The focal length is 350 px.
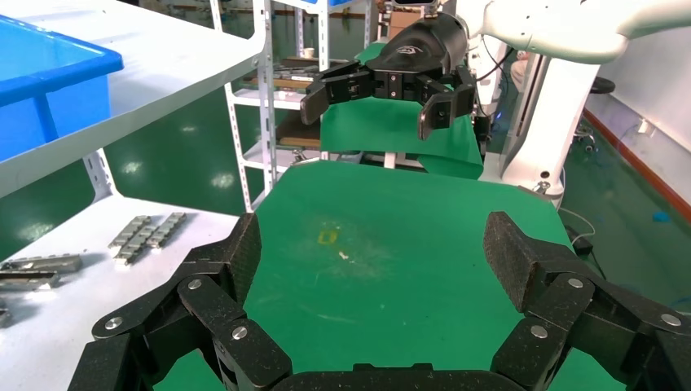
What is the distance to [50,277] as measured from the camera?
64.7 cm

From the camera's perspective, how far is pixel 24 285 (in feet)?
2.08

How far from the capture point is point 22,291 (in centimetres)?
64.2

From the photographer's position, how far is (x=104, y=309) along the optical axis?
2.029 feet
